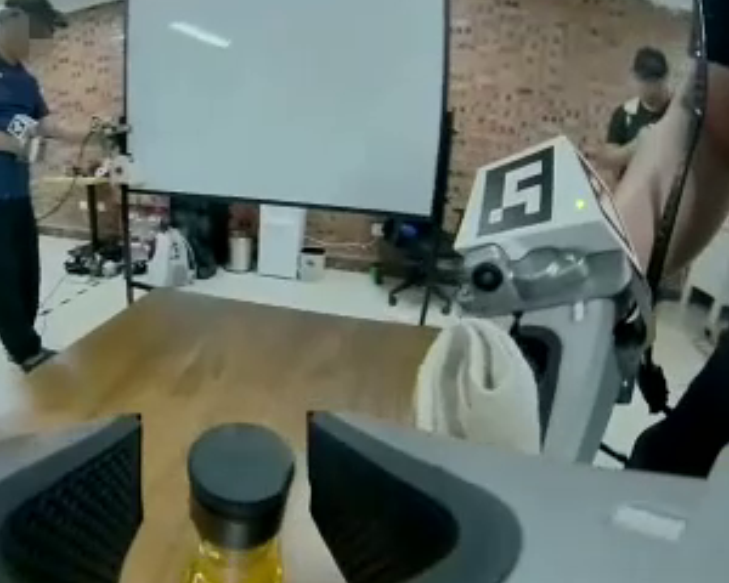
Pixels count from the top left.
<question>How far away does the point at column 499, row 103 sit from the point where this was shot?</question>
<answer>2811 millimeters.</answer>
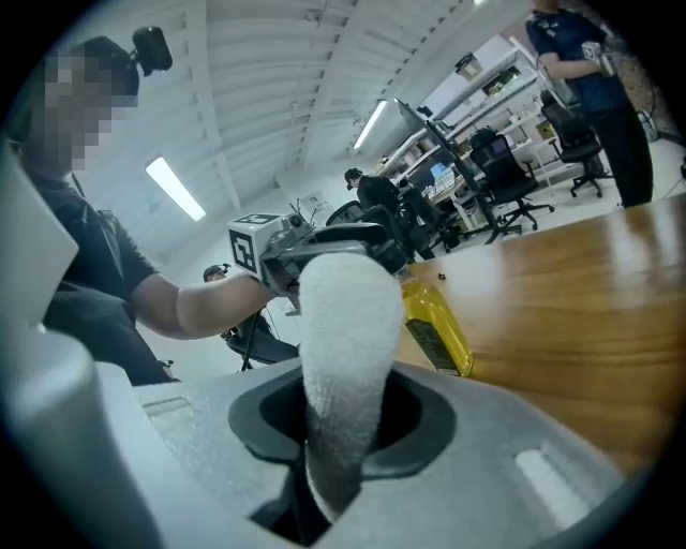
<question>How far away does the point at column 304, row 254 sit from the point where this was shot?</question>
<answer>163 millimeters.</answer>
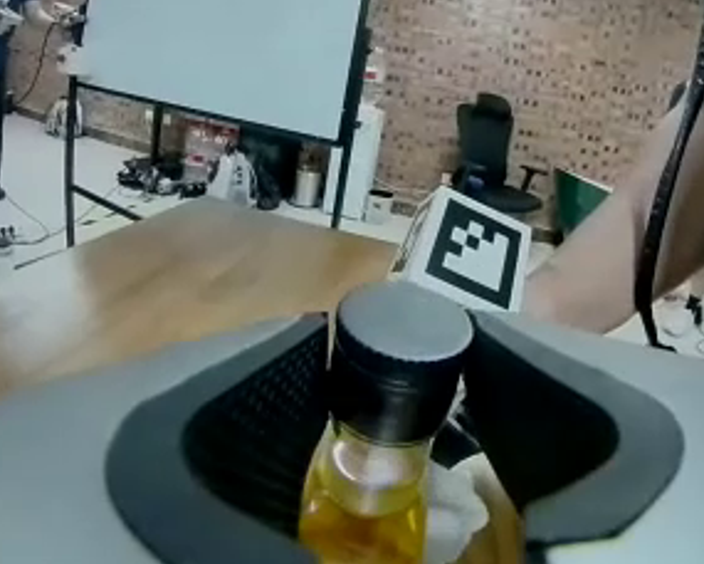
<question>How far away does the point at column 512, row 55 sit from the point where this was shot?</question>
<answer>2406 millimeters.</answer>
